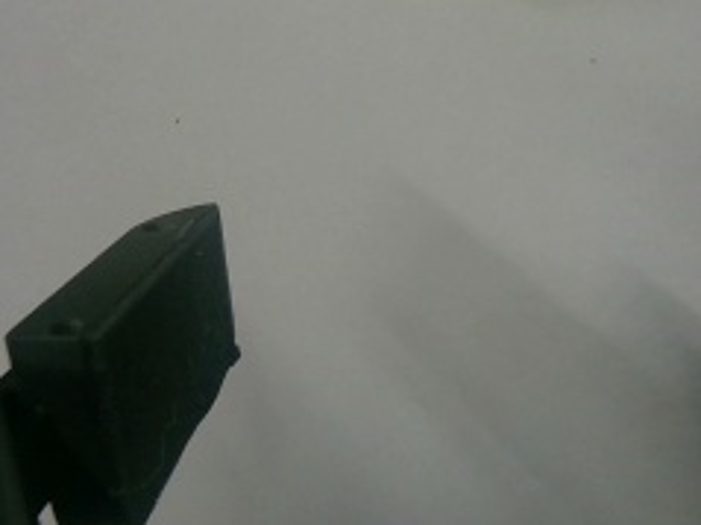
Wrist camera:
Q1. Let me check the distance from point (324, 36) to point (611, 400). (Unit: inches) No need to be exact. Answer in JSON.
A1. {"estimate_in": 5}

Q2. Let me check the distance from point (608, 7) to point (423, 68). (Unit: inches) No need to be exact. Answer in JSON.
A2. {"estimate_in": 2}

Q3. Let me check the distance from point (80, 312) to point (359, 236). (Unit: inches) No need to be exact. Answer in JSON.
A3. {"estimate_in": 3}

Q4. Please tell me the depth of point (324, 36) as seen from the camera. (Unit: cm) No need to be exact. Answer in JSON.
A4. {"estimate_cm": 18}

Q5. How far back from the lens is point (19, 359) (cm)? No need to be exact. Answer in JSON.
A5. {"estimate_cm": 7}

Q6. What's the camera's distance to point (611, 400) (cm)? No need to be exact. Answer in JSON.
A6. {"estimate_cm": 11}

